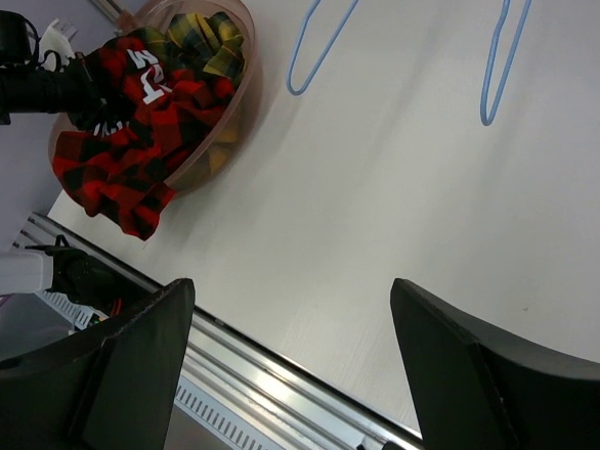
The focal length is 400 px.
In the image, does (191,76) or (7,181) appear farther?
(7,181)

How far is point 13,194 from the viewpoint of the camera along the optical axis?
2.603 ft

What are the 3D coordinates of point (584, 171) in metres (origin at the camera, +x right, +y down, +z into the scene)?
(0.357, -0.068, 0.504)

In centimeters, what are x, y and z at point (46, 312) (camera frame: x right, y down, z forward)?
(-47.8, 16.5, 74.1)

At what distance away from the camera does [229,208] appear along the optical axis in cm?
67.0

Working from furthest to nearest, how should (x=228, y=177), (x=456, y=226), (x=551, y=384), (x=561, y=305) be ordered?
1. (x=228, y=177)
2. (x=456, y=226)
3. (x=561, y=305)
4. (x=551, y=384)

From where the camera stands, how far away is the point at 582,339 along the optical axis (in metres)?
0.450

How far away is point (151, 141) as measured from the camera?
0.570 meters

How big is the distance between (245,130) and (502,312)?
0.491m

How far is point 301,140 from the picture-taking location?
664mm

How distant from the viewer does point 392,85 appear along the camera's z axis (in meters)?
0.638

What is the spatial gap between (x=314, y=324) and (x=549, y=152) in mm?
386

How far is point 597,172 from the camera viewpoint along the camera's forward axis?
49.8cm

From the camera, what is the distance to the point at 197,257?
0.661m

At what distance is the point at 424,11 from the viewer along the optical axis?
2.168ft

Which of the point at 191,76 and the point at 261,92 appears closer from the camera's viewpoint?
the point at 191,76

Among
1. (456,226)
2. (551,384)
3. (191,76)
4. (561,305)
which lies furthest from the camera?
(191,76)

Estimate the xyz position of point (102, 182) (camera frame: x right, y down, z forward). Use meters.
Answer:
(-0.270, -0.058, 0.544)

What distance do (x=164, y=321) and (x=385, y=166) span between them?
0.524 m

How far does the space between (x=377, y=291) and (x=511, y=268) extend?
0.553 feet

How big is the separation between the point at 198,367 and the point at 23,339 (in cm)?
39.5

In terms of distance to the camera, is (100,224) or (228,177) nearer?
(228,177)

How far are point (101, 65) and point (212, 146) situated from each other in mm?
207
